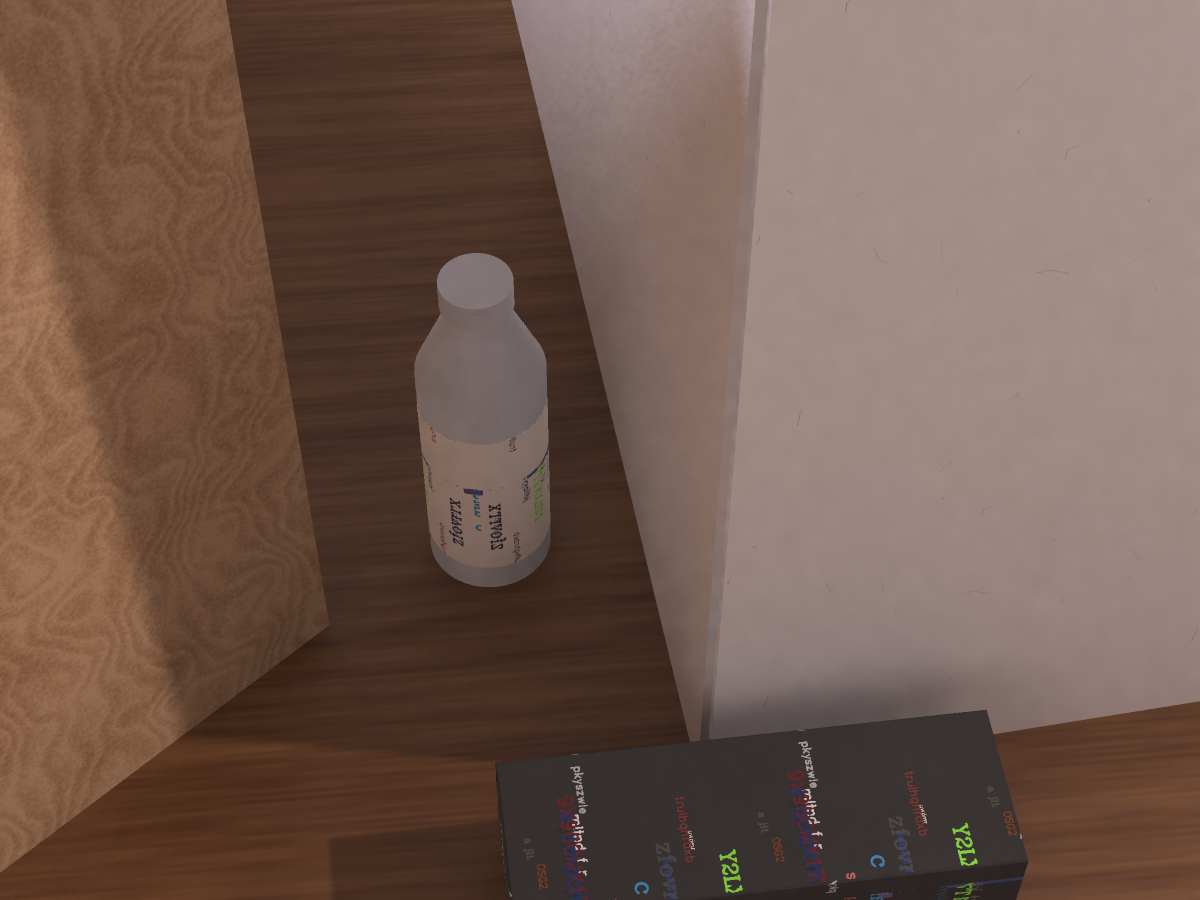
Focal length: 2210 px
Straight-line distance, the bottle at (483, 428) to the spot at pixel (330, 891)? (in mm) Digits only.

196

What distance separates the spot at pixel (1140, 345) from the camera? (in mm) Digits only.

742

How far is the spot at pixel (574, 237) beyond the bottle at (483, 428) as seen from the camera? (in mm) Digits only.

196

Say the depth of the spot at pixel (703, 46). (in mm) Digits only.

681

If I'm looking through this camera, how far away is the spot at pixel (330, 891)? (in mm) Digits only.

887

